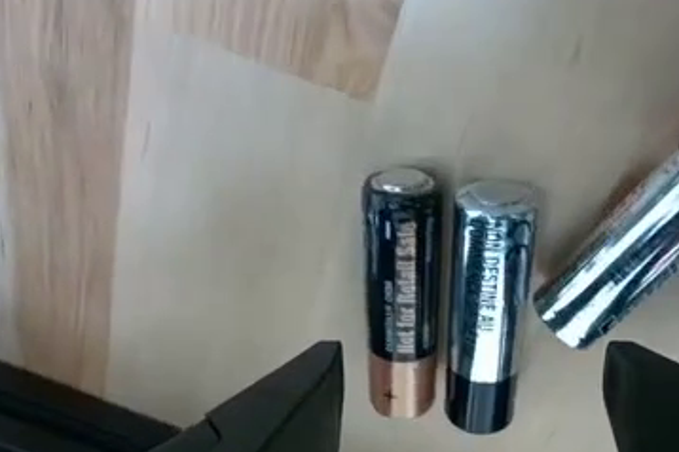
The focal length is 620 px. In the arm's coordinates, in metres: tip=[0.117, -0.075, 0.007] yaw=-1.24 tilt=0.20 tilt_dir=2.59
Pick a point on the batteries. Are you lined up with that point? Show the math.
Batteries: at (490, 306)
Spot straight below the gripper: (469, 368)
Error right in the picture: about 0.003 m
Error up in the picture: about 0.014 m
Picture right, in the arm's axes = (cos(yaw), sin(yaw)) = (cos(-1.24), sin(-1.24)) = (0.325, -0.946)
Picture up, in the arm's axes = (-sin(yaw), cos(yaw)) = (0.946, 0.325)
Move = error right * picture right + error up * picture up = 0.003 * (0.325, -0.946) + 0.014 * (0.946, 0.325) = (0.014, 0.002) m
Goal = tip + move = (0.117, -0.075) + (0.014, 0.002) = (0.131, -0.073) m
Length of the move = sqrt(0.014^2 + 0.002^2) = 0.014 m
Lined up (within 0.02 m)? 0.014 < 0.02, so yes
